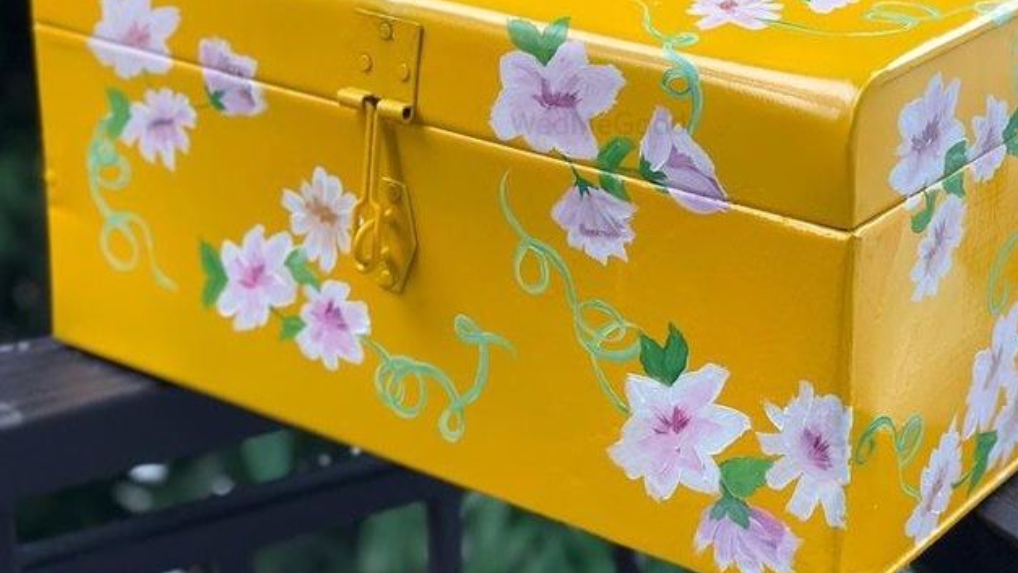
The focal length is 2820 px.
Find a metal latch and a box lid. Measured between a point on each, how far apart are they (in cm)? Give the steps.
Metal latch: pixel (382, 153), depth ~ 107.3 cm
Box lid: pixel (608, 10), depth ~ 102.3 cm
Gap across the image ~ 10.0 cm
Depth gap = 107.3 - 102.3 = 5.0 cm
Distance = sqrt(gap across the image**2 + depth gap**2) = sqrt(10.0**2 + 5.0**2) = 11.2 cm
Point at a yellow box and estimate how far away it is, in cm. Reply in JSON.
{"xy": [606, 180], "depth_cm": 101.6}
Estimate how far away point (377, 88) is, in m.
1.071
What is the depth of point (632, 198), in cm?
101.0
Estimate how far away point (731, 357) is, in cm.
99.7
